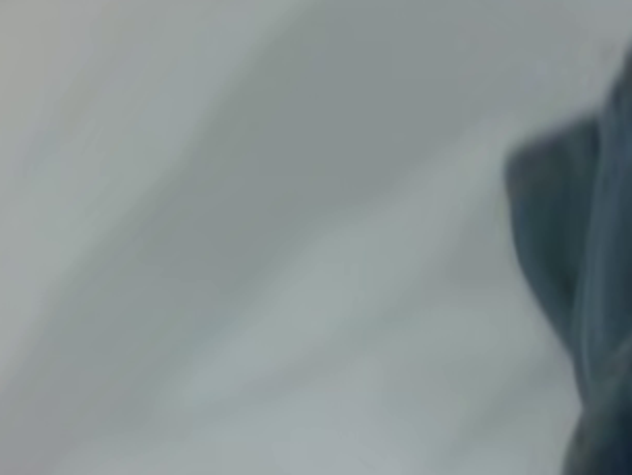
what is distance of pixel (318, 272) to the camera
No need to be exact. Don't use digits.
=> twelve inches
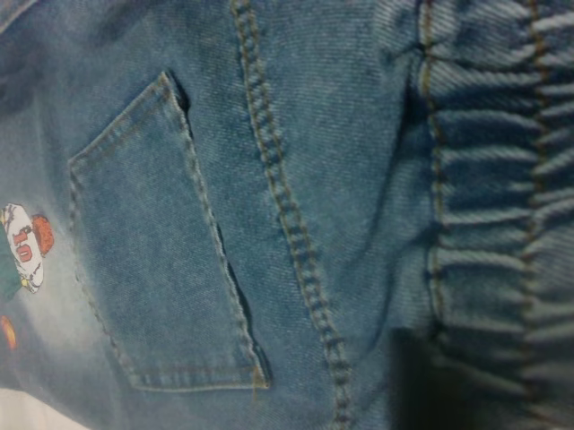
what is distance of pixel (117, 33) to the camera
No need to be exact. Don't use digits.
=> eight inches
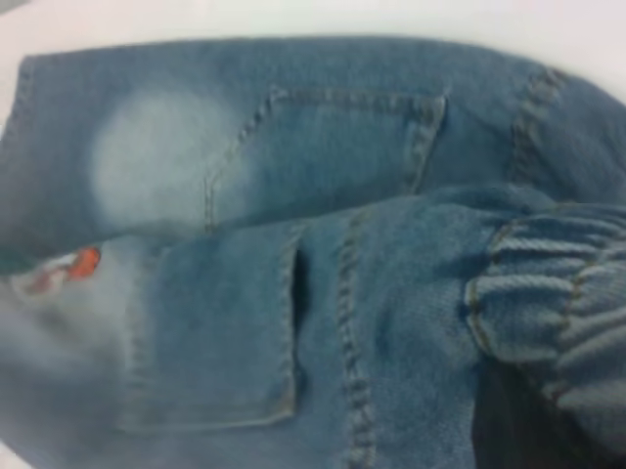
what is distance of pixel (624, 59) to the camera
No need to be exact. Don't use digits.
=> nine inches
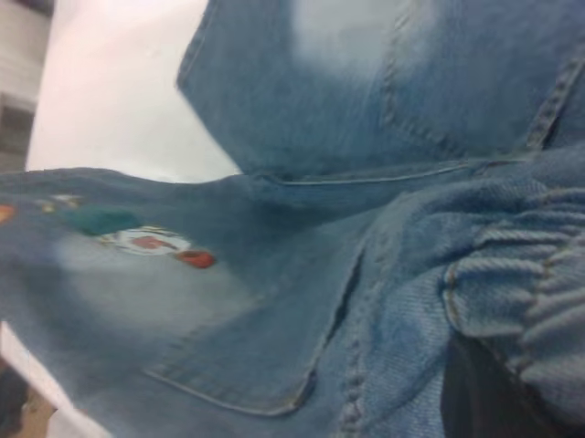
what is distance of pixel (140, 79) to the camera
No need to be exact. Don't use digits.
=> twenty-four inches
